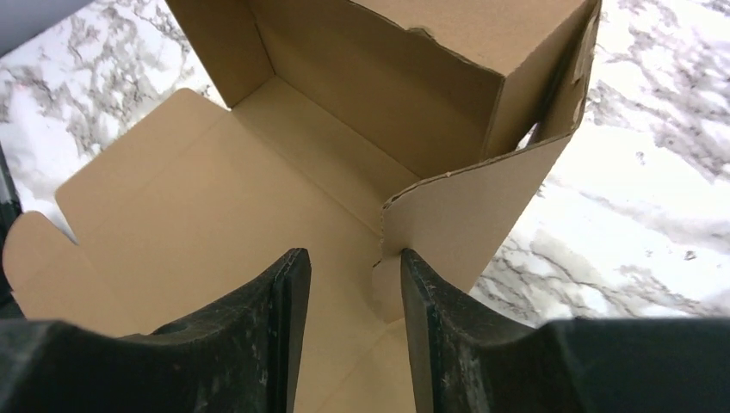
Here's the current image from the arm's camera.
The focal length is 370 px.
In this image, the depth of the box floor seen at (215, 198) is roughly 335 mm.
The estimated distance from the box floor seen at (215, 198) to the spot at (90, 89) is 233 mm.
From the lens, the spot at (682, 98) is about 301 mm away.
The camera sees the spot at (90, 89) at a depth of 418 mm.
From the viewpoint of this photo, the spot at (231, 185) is 337 mm away.
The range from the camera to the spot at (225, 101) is 359 mm.
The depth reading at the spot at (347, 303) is 279 mm.
